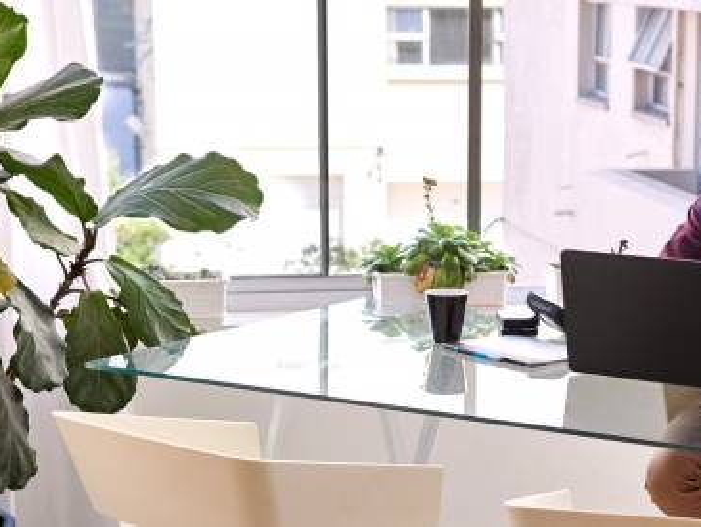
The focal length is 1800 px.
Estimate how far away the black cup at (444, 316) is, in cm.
330.7
